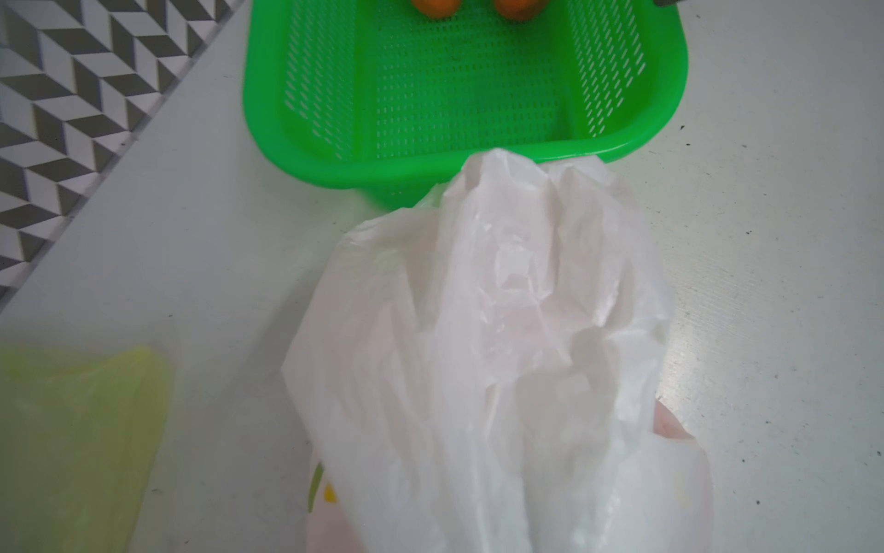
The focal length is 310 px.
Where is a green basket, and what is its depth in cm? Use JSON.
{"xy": [379, 93], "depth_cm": 30.2}
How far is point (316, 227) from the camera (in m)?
0.280
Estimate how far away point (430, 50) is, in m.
0.307
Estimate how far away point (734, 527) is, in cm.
21.0
